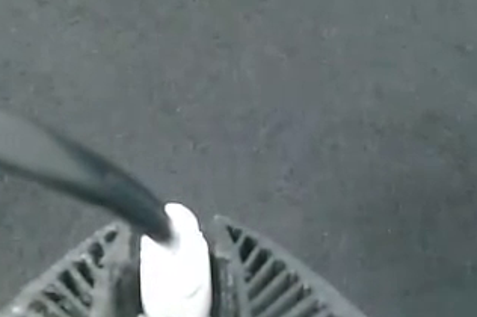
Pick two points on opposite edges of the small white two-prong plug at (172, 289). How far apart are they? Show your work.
Physical span ≈ 1.2 cm
Edge pixels: (140, 292), (212, 286)
Span in pixels = √((212 − 140)² + (292 − 286)²) = 72 px
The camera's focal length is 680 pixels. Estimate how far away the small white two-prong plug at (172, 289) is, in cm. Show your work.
Depth = focal length × physical span / span in pixels = 680 × 1.2 / 72 = 11.3 cm
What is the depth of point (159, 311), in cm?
11.8
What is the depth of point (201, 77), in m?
0.26
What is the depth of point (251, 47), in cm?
26.5
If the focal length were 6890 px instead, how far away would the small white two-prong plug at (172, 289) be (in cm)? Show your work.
Depth = focal length × physical span / span in pixels = 6890 × 1.2 / 72 = 114.8 cm
